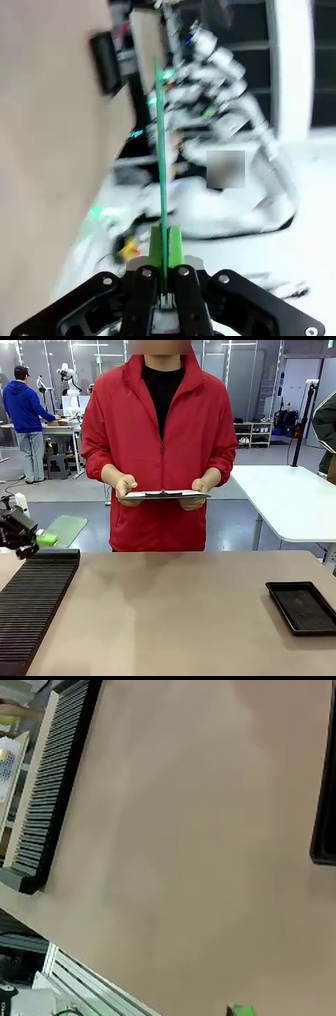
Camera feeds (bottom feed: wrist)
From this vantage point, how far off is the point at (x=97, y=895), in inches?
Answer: Estimated at 27 in.
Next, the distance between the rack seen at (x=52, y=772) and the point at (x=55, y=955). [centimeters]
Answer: Somewhere around 44 cm.
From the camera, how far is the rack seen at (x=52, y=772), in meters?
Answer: I'd estimate 0.94 m.
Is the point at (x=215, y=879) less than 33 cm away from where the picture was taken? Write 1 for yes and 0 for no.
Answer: 0
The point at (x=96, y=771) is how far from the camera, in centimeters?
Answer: Depth: 81 cm.
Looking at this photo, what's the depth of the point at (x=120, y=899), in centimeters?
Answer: Estimated at 64 cm.
